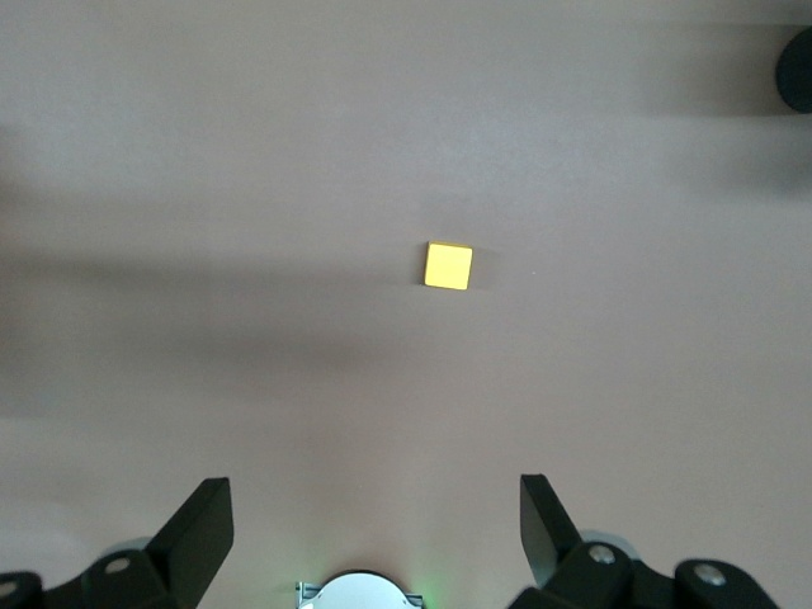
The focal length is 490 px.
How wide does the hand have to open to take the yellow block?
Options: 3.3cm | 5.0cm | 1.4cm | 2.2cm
5.0cm
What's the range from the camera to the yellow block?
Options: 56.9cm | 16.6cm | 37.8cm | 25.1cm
56.9cm
